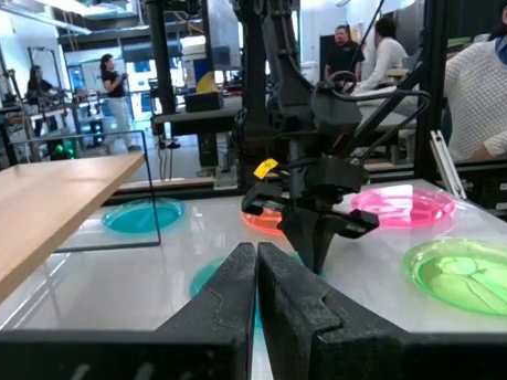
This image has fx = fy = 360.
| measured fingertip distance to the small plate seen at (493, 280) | 40.7 centimetres |
